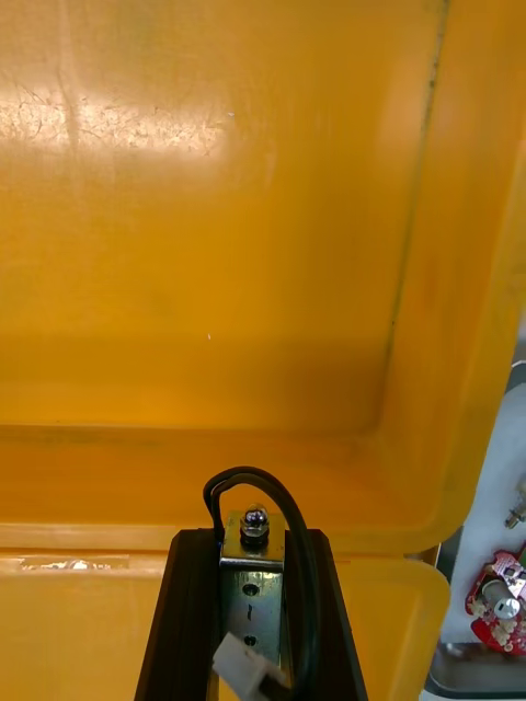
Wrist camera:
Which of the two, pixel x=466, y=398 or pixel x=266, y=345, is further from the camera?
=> pixel x=266, y=345
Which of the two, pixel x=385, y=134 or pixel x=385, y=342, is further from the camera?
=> pixel x=385, y=342
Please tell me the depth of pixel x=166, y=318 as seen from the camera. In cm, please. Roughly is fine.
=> 22cm
